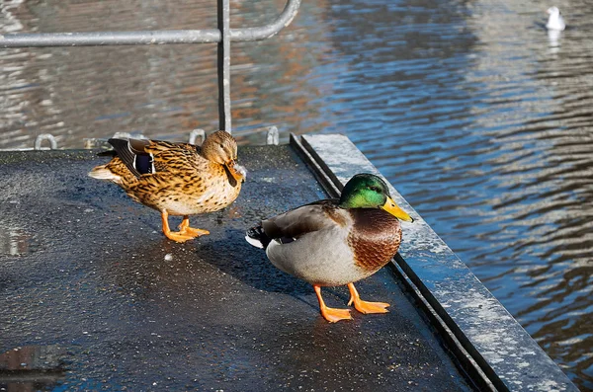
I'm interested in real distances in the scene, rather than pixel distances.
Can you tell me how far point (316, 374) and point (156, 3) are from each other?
702 inches

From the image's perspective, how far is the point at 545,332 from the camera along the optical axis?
264 inches

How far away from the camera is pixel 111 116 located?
1183cm

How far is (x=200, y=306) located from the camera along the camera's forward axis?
3.89 m

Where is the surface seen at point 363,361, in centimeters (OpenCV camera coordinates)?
(26, 64, 343)

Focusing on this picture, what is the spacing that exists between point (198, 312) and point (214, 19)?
1444cm

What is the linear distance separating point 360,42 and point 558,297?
31.9 feet

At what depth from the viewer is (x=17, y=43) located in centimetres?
537

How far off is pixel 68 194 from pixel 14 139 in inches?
242

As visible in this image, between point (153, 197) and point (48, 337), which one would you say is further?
point (153, 197)

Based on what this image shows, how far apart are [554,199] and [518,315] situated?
229 centimetres

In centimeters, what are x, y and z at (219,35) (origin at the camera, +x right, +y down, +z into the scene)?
(-48, -100, 554)

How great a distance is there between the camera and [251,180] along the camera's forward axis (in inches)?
219

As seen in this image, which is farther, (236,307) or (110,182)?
(110,182)

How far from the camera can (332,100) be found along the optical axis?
12367 mm

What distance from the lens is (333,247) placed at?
369cm

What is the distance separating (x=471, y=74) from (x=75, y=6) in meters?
9.68

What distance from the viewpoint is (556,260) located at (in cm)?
766

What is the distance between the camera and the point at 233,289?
4.07 m

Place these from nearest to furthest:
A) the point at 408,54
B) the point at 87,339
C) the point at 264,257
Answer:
the point at 87,339
the point at 264,257
the point at 408,54

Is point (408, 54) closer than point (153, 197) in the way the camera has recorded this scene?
No

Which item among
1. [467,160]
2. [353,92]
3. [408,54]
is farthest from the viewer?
[408,54]

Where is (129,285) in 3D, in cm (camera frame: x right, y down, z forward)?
(-76, 41, 409)
